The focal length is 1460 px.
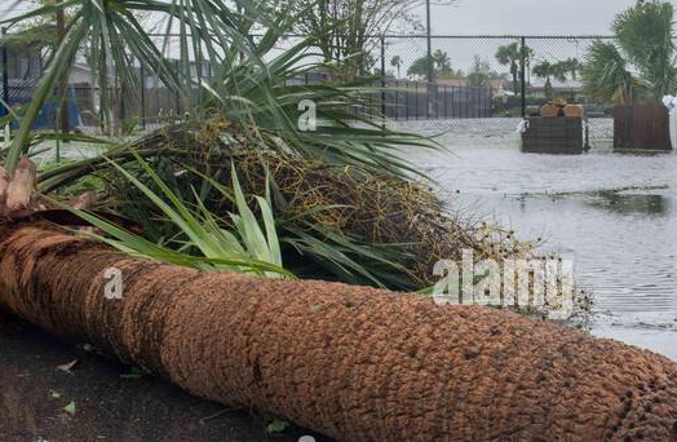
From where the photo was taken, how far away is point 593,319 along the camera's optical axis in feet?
26.7

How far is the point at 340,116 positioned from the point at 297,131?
406 millimetres

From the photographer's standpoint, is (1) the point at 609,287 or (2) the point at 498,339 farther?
(1) the point at 609,287

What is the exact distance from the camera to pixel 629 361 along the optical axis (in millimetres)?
4251

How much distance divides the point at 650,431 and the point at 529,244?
455 centimetres

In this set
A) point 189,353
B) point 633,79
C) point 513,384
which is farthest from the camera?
point 633,79

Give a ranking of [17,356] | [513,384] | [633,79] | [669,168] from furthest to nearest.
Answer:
[633,79], [669,168], [17,356], [513,384]

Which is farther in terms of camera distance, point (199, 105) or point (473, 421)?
point (199, 105)

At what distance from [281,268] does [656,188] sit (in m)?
13.5

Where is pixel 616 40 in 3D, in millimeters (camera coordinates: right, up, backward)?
(7430, 4824, -38894)

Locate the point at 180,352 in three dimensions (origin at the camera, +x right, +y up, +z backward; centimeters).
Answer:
(-65, -54, -608)

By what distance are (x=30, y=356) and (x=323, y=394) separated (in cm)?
263

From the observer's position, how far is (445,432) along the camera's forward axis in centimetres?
461

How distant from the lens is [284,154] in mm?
8214

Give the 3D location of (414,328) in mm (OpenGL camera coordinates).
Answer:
(257, -367, -4966)

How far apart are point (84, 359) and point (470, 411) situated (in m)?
3.15

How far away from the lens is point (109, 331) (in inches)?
263

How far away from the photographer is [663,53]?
37.6 m

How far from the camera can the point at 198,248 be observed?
761 centimetres

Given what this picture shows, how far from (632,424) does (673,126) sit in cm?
2689

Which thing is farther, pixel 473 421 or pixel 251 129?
pixel 251 129

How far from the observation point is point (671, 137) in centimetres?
3071

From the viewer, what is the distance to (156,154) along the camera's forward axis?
8.29 meters
